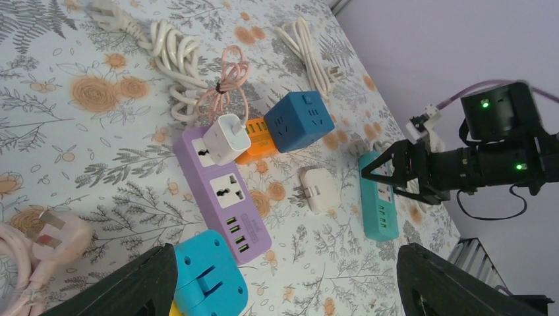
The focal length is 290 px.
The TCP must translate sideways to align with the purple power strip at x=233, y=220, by 2.2 in left.
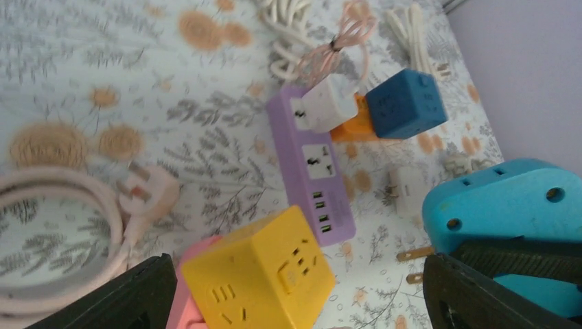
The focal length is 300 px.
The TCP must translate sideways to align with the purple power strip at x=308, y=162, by 0.4 in right.
